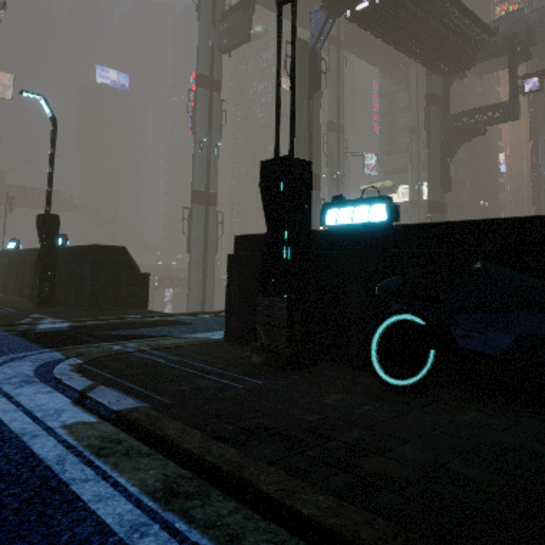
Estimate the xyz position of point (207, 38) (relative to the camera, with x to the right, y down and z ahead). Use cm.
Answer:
(-508, -1834, 3383)

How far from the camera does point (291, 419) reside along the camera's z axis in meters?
4.41

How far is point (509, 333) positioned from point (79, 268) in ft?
41.5

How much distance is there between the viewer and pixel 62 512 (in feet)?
9.03

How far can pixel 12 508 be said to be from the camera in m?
2.79

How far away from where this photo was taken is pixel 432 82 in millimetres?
36287

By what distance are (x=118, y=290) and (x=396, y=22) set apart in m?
22.2

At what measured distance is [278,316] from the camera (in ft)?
21.5

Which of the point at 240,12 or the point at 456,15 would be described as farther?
the point at 240,12

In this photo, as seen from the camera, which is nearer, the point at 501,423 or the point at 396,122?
the point at 501,423

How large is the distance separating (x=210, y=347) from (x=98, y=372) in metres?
2.30

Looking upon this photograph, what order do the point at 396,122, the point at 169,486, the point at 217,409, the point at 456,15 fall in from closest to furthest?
the point at 169,486 < the point at 217,409 < the point at 456,15 < the point at 396,122

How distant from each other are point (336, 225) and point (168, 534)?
508cm

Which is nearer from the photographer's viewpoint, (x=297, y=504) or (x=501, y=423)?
(x=297, y=504)

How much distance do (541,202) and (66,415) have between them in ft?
190

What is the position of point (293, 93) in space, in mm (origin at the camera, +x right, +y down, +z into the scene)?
(315, -2696, 6602)

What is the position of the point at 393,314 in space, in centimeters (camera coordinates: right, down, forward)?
(142, 46, 545)

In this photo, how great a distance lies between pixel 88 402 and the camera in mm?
4923

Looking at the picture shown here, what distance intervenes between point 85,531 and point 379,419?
272 centimetres

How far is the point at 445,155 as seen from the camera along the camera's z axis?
36.5 m

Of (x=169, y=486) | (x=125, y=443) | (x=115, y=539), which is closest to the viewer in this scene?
(x=115, y=539)

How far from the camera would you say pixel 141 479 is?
3.17 m

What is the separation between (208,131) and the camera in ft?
112
